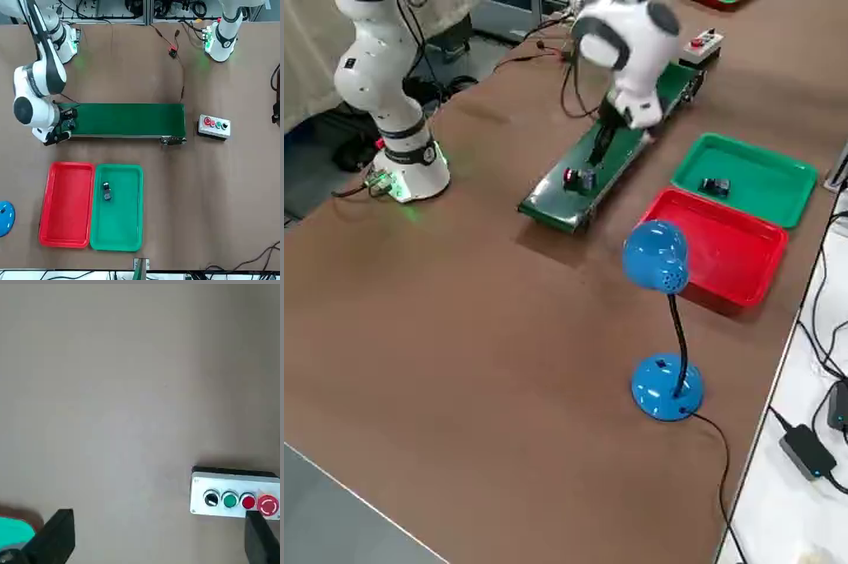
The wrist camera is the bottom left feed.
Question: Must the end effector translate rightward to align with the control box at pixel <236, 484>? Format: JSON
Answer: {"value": true}

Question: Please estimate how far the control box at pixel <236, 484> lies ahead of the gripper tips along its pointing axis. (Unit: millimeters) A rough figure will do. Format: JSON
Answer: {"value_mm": 360}

